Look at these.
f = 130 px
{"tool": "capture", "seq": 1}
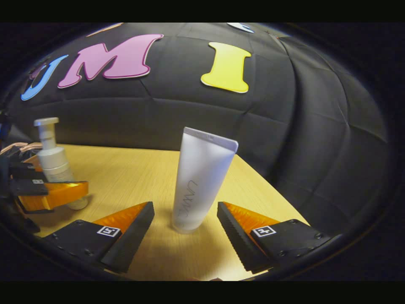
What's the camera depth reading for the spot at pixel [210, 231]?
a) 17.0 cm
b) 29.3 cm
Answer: a
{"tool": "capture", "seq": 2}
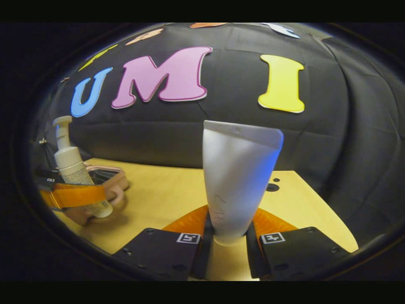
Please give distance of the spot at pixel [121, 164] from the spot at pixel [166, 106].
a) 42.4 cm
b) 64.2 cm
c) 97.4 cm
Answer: a
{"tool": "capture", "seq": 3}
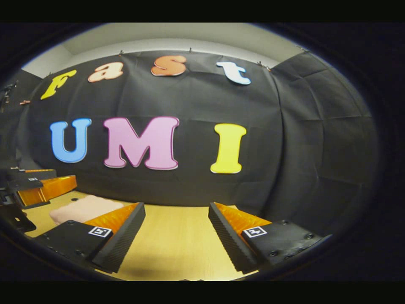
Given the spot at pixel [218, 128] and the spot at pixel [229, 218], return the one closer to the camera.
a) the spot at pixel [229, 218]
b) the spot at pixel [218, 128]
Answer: a
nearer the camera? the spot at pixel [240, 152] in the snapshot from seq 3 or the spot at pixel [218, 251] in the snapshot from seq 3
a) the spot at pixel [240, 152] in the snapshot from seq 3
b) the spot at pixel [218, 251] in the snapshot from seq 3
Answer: b
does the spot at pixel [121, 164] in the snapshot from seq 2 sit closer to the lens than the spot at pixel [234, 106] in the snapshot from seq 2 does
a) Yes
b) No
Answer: b
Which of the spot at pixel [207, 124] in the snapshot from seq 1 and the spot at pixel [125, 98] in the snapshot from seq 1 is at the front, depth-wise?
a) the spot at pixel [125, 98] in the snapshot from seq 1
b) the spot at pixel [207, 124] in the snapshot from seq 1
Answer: a
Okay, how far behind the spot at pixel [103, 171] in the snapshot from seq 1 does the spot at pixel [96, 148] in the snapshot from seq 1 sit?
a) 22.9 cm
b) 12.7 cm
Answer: b
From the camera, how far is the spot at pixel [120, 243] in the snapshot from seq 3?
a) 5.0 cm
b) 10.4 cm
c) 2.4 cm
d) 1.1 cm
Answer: a
